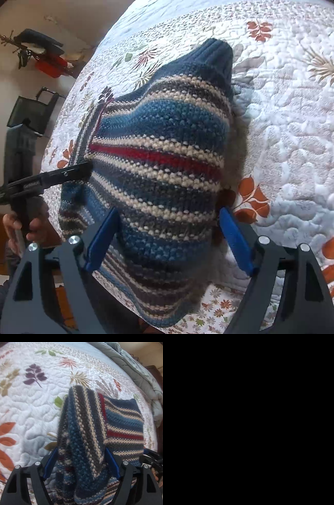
**Estimate depth: the sweater at <163, 144>. Use inches.**
Measured from the camera, the sweater at <163, 144> is 4.1 inches away.

**The surface at <259, 219> is how far from the camera (inches)?**
In this image, the depth of the surface at <259, 219> is roughly 4.8 inches.

**Depth estimate for the quilt at <297, 128>, please. Use inches.**
The distance between the lens and the quilt at <297, 128> is 4.5 inches.

**Does the surface at <125, 177> sit beyond the 2 inches mark from the camera?**
yes

**What's the depth to the surface at <88, 69> (inches)?**
Relative to the camera, the surface at <88, 69> sits at a depth of 22.8 inches.

**the depth at the surface at <132, 152> (inches)?**
The picture puts the surface at <132, 152> at a depth of 4.6 inches.

**I want to know how far the sweater at <163, 144> is from the quilt at <297, 128>. Use inches.**
As the crow flies, the sweater at <163, 144> to the quilt at <297, 128> is 5.3 inches.

**Which is more close to camera, the surface at <270, 160> or the surface at <136, 244>?**
Depth-wise, of the surface at <270, 160> and the surface at <136, 244>, the nearer is the surface at <136, 244>.

